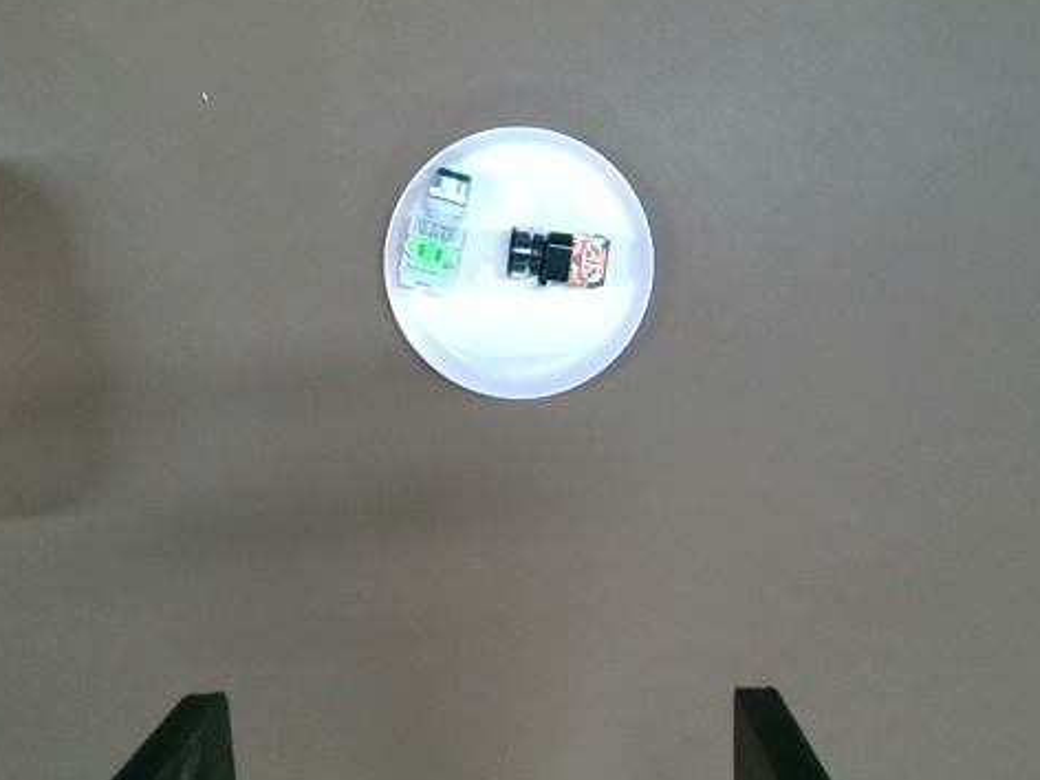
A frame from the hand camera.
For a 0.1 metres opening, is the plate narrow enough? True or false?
false
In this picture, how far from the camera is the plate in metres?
roughly 0.606 metres
